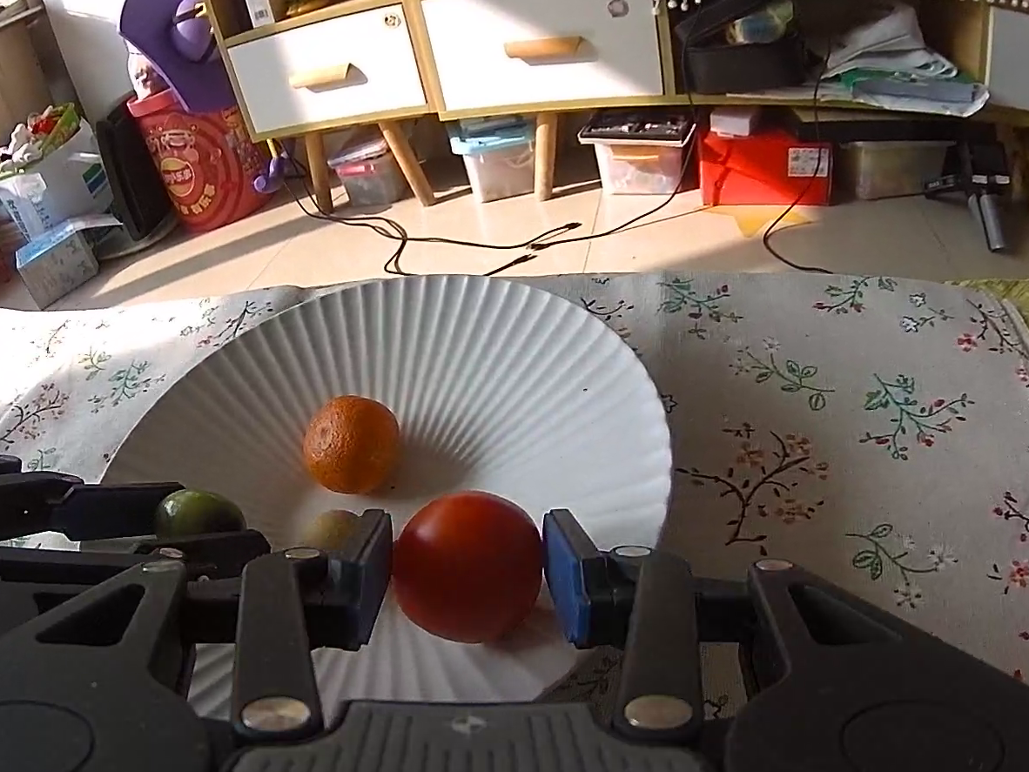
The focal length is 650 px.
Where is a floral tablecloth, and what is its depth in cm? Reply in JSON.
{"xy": [863, 443], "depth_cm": 20.9}
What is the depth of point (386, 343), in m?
0.28
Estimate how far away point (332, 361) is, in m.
0.28
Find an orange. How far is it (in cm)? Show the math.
Pixel: (351, 443)
Opposite edges: (304, 435), (401, 455)
Apparent size = √((401 − 304)² + (455 − 435)²) = 99 px
True size ≈ 3.7 cm
Distance from the camera = focal length × true size / apparent size = 650 × 3.7 / 99 = 24.3 cm
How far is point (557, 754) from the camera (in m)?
0.05
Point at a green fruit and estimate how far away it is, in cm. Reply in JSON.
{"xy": [199, 513], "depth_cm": 18.9}
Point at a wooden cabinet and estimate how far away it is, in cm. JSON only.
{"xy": [541, 43], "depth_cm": 89.5}
